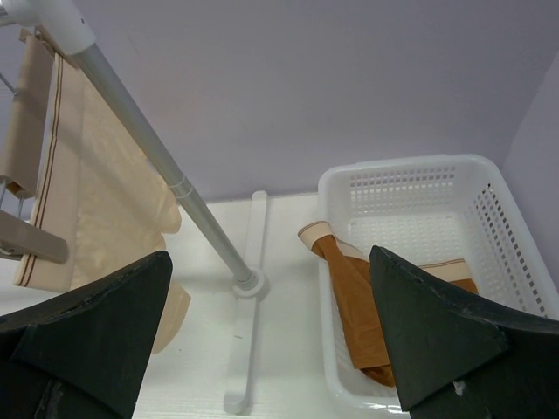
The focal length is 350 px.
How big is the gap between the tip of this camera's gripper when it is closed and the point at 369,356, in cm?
33.8

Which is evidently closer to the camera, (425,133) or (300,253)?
(425,133)

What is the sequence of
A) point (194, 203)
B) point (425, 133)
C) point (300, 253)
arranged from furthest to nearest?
1. point (300, 253)
2. point (425, 133)
3. point (194, 203)

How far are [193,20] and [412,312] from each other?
426mm

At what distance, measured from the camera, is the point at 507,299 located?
0.470 meters

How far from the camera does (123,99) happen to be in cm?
27.8

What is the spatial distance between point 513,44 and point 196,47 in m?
0.394

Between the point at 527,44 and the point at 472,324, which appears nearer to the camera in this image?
the point at 472,324

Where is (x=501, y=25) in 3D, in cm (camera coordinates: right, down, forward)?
(26.1, -22.0, 40.3)

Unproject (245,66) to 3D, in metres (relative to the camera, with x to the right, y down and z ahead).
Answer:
(-0.047, -0.193, 0.457)

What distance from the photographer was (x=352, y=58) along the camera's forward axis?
0.443 m

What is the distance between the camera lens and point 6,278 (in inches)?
26.42

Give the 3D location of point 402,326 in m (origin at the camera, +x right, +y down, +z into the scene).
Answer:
(0.039, 0.037, 0.110)

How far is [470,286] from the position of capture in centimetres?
49.9

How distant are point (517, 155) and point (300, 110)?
1.133ft

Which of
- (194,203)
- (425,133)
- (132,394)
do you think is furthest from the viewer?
(425,133)

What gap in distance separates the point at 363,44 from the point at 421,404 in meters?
0.429

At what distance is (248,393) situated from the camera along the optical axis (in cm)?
47.1

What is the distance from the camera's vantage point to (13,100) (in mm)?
278

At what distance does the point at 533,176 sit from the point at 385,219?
0.731ft

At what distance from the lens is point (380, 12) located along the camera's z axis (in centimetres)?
39.6

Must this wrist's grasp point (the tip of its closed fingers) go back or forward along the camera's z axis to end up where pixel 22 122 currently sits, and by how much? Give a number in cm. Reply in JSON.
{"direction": "forward", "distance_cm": 12.1}

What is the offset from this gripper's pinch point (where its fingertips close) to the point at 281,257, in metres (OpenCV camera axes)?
(0.006, 0.059, 0.449)

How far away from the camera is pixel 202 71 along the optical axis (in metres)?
0.462

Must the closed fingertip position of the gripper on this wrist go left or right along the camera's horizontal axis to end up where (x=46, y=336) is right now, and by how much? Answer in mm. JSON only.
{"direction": "left", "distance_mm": 44}

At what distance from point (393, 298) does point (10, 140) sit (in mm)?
291
